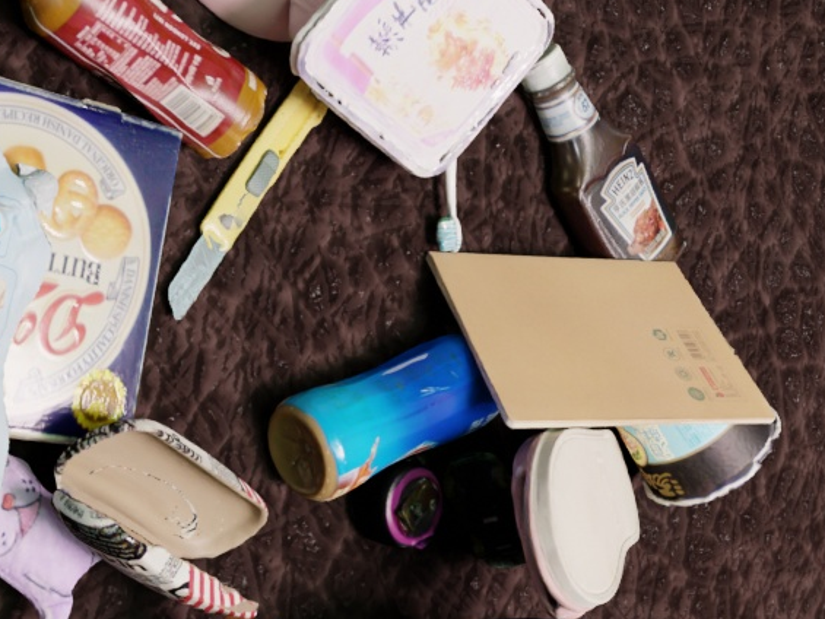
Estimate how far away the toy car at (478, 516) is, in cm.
89.8
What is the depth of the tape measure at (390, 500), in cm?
85.4
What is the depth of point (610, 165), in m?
0.959
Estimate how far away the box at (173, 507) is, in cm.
72.2
